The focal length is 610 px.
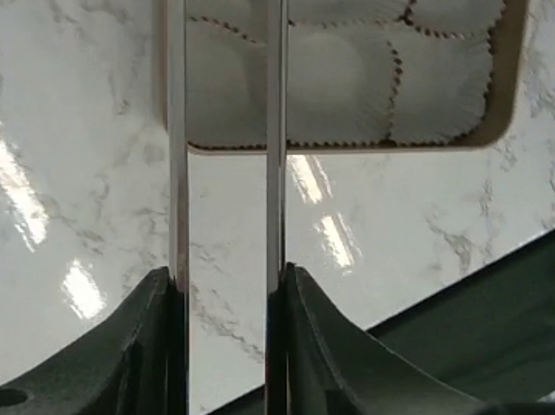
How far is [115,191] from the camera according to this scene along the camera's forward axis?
0.336 m

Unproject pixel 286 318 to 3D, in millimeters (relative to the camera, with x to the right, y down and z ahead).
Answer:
(2, 23, 127)

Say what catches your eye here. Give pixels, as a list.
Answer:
- tong blades (180, 65)

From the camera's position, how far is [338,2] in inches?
12.59

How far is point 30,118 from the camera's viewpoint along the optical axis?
12.34 inches

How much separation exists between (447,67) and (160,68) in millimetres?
158

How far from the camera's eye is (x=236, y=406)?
39.4cm

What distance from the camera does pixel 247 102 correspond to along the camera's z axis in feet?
1.050

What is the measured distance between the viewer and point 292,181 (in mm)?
363

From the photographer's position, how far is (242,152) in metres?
0.295

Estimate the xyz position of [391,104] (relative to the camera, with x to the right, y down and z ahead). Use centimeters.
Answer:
(6.1, -5.6, 33.6)

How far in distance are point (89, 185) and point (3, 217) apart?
50mm

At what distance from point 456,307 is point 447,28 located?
18.5 cm

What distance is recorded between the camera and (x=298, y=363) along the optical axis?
0.106 meters

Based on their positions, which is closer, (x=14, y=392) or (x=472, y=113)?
(x=14, y=392)

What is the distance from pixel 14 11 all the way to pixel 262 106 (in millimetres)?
135

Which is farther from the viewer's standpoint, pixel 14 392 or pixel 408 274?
pixel 408 274

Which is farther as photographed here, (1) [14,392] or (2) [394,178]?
(2) [394,178]
